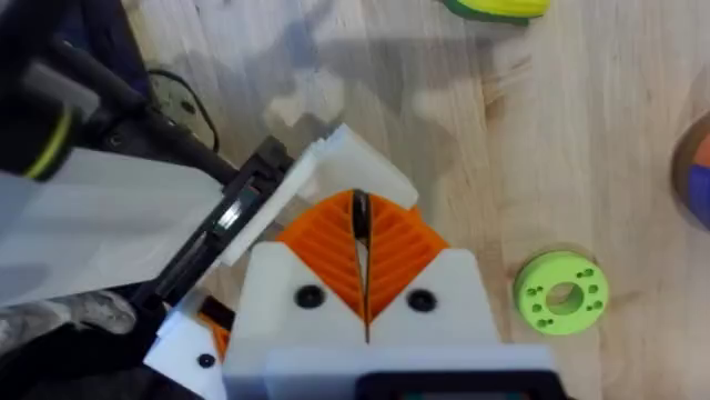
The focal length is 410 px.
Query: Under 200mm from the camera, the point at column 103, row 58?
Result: no
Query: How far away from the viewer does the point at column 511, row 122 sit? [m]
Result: Estimated at 0.370m.
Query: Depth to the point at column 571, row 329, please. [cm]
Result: Roughly 41.0cm from the viewpoint.
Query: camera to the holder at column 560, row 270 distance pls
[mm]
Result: Around 392mm.
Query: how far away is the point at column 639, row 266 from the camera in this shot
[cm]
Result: Estimated at 41.3cm.
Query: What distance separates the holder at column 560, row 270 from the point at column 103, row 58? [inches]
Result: Around 17.8in.
